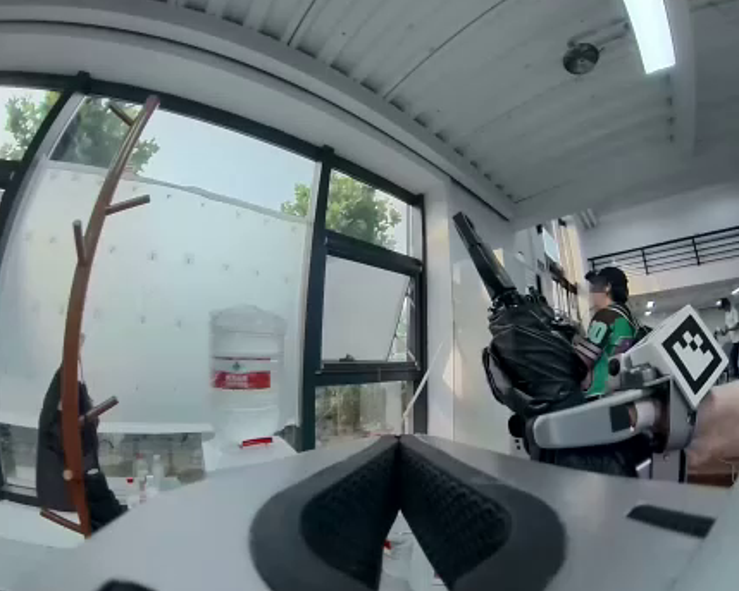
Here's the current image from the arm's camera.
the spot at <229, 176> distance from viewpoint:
1.4 m
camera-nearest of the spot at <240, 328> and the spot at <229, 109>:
the spot at <240, 328>
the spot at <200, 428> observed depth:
1.1 m
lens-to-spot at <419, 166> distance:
1.8 m
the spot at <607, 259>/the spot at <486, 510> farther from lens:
the spot at <607, 259>
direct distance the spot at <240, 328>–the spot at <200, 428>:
0.8 m
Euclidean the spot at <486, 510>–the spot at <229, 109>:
2.0 m
